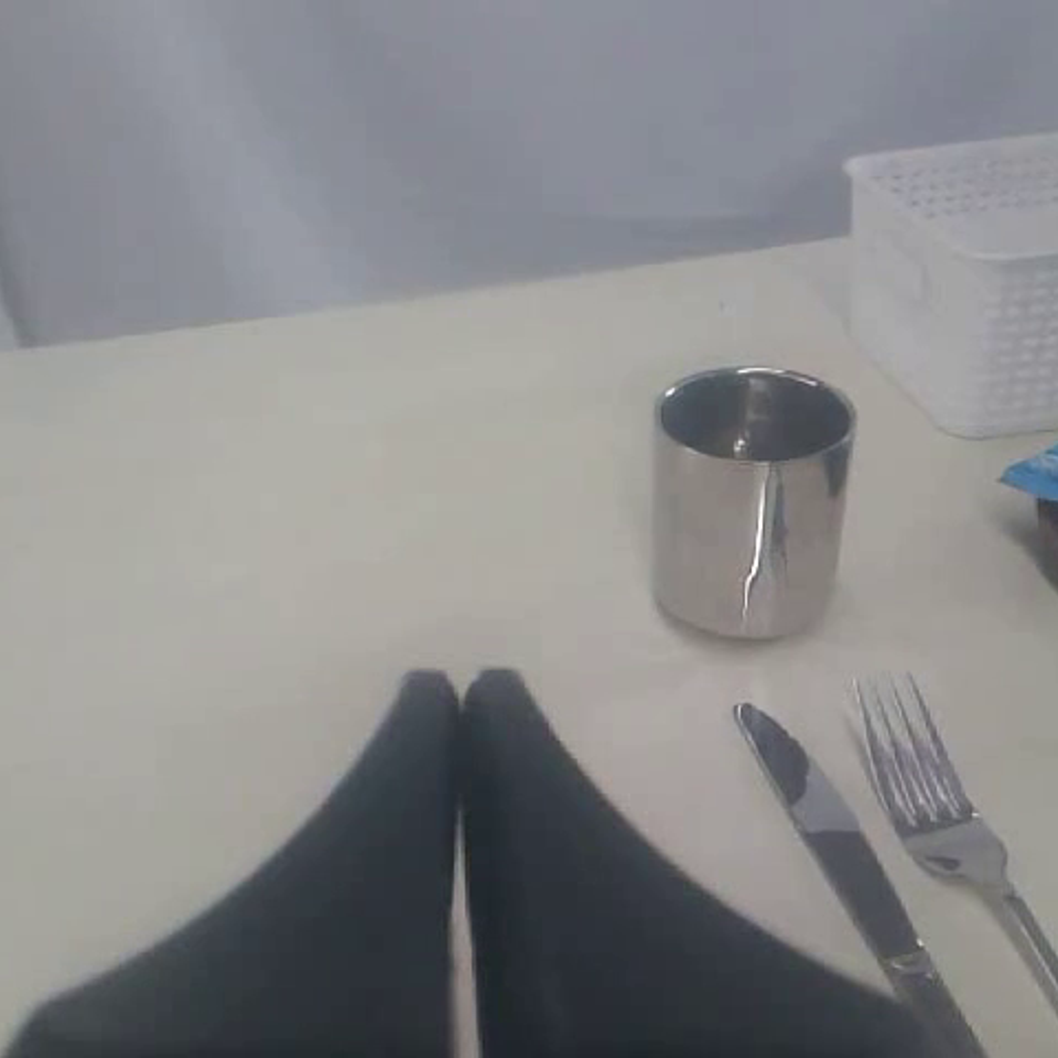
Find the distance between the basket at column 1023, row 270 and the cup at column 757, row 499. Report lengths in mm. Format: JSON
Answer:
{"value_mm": 174}
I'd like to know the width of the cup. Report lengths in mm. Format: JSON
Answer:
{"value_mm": 61}
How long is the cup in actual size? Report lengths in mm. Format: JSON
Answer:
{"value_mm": 95}
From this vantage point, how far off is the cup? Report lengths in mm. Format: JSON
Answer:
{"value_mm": 342}
